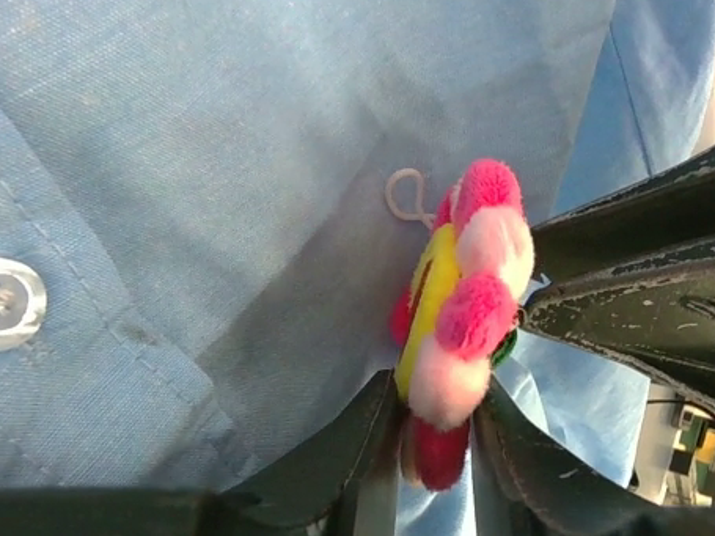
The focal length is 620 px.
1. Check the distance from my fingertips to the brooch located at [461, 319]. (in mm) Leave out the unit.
46
